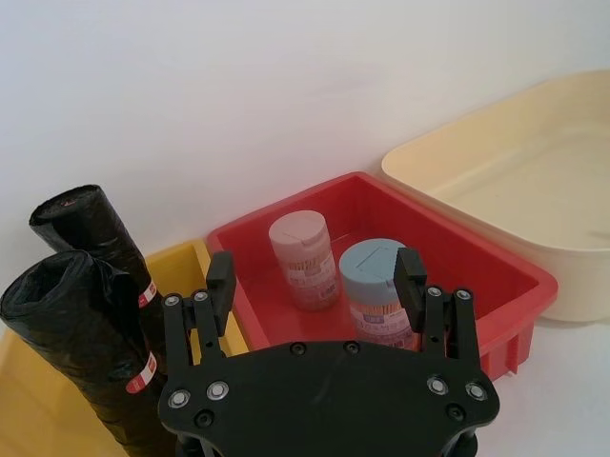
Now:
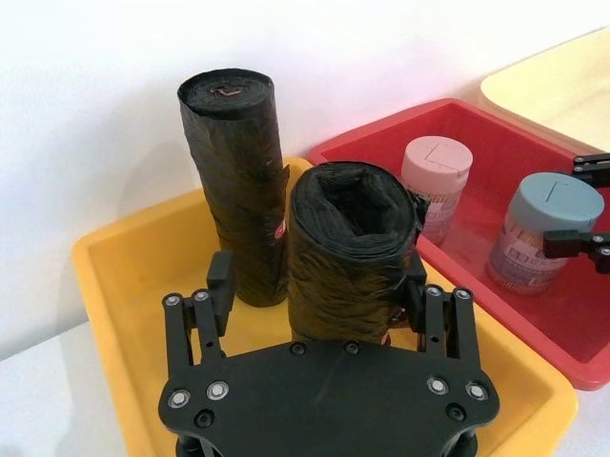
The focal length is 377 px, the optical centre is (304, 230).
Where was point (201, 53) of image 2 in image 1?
[81, 177]
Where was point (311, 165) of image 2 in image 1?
[207, 250]
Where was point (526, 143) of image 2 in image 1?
[402, 207]
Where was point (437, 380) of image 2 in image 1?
on the gripper
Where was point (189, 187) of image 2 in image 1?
hidden
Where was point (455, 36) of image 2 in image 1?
[342, 121]
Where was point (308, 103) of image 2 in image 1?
[192, 197]
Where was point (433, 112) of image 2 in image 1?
[334, 187]
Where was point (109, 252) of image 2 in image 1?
hidden
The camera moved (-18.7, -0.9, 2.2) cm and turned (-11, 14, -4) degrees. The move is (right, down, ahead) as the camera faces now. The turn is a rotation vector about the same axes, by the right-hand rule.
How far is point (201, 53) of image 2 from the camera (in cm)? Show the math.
In image 1: (81, 177)
Lens distortion: small
Without the rotation = (81, 177) rotated by (11, -14, 4) degrees = (-79, 55)
Parallax in x = -79 - 201 = -280 px
Pixels from centre = -79 - 304 = -383 px
Depth = (focal length * move right - pixels from centre * move ahead) / parallax = (377 * (-18.7) - (-383) * 2.2) / (-280) = (-7049.9 - (-842.6)) / (-280) = -6207.3 / (-280) = 22.2 cm
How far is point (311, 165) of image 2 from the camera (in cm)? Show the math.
In image 1: (207, 250)
Lens distortion: small
Without the rotation = (207, 250) rotated by (11, -14, 4) degrees = (99, 164)
Parallax in x = 99 - 311 = -212 px
Pixels from centre = 99 - 304 = -205 px
Depth = (focal length * move right - pixels from centre * move ahead) / parallax = (377 * (-18.7) - (-205) * 2.2) / (-212) = (-7049.9 - (-451)) / (-212) = -6598.9 / (-212) = 31.1 cm
